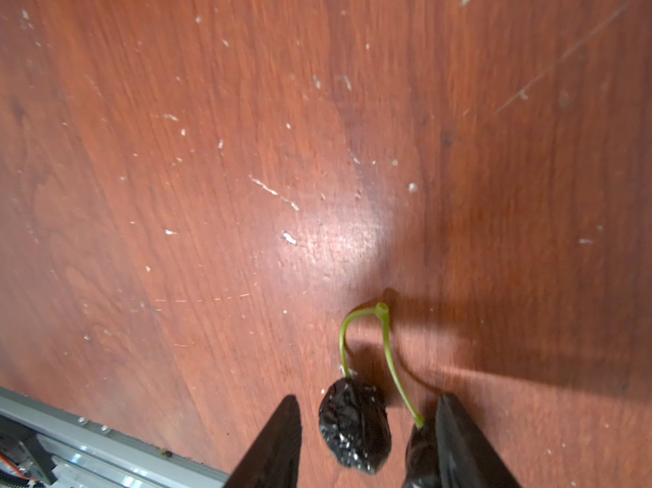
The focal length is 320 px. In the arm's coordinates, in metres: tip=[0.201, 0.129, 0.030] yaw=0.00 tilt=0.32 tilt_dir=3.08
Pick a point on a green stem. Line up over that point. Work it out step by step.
Green stem: at (379, 310)
Going straight down, the gripper lands at: (386, 353)
Error right in the image ≈ -0.003 m
Error up in the image ≈ 0.018 m
Image right, in the arm's axes = (cos(yaw), sin(yaw)) = (cos(0.00), sin(0.00)) = (1.000, 0.000)
Image up, in the arm's axes = (-sin(yaw), cos(yaw)) = (0.000, 1.000)
Move = error right × image right + error up × image up = -0.003 × (1.000, 0.000) + 0.018 × (0.000, 1.000) = (-0.003, 0.018) m
Target = tip + move = (0.201, 0.129) + (-0.003, 0.018) = (0.198, 0.147) m
Distance to move = √((-0.003)² + 0.018²) = 0.018 m
Already lined up (within 0.02 m)? 0.018 < 0.02, so yes
